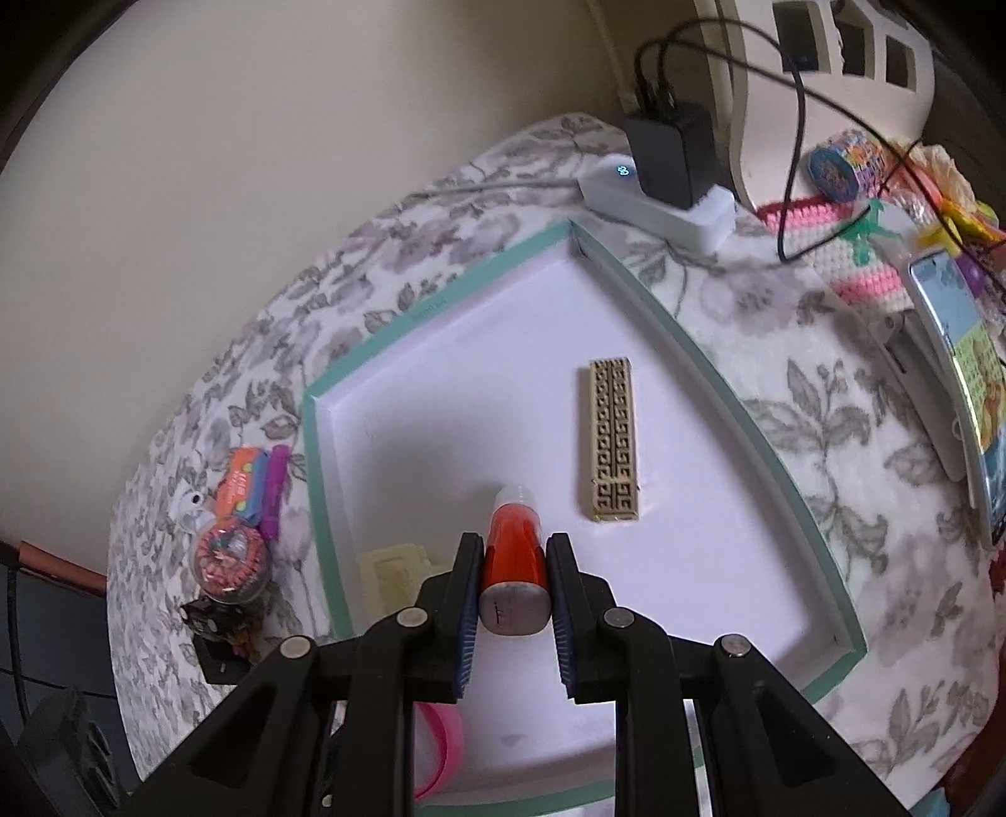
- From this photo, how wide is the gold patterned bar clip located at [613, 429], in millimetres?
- Roughly 20 millimetres
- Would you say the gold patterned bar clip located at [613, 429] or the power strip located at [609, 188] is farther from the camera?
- The power strip
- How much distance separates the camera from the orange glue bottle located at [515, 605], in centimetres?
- Roughly 9.8 centimetres
